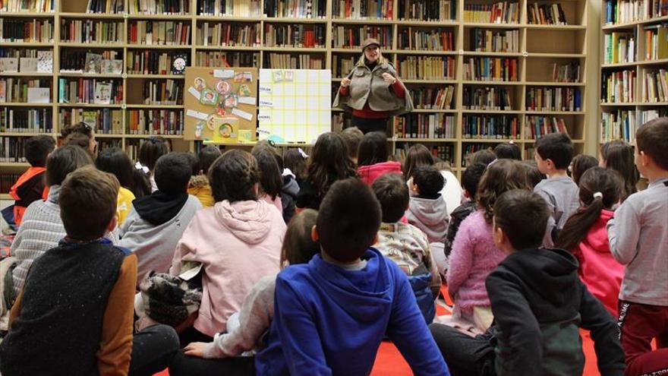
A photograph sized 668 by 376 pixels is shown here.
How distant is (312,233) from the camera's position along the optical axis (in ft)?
6.51

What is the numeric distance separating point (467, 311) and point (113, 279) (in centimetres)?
138

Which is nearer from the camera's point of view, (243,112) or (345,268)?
(345,268)

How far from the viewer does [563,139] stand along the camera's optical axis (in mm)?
4121

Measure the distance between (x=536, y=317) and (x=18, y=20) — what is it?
7738 millimetres

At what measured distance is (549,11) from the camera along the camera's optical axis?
8797 millimetres

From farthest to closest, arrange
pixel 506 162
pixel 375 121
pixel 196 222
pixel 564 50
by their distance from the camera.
pixel 564 50 → pixel 375 121 → pixel 506 162 → pixel 196 222

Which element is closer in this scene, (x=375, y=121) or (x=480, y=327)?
(x=480, y=327)

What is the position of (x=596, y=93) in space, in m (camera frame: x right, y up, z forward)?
(3.05, 1.10, 8.80)

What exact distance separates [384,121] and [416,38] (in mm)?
1495

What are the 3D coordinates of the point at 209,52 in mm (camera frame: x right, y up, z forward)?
(-1388, 1511, 8461)

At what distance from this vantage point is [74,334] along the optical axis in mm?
2076

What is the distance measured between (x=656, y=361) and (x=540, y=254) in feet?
2.92

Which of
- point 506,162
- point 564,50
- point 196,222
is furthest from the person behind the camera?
point 564,50

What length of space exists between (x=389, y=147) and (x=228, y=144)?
1.81 metres

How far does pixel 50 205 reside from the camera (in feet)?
9.32

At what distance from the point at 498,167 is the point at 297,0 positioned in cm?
564

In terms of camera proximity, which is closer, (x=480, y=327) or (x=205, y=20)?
(x=480, y=327)

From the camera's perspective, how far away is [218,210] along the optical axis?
2744 mm

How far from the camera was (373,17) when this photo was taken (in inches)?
331

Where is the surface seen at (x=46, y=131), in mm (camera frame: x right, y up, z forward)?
(-3174, 629, 8359)

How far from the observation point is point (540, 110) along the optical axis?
8.80 metres

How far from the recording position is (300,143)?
310 inches
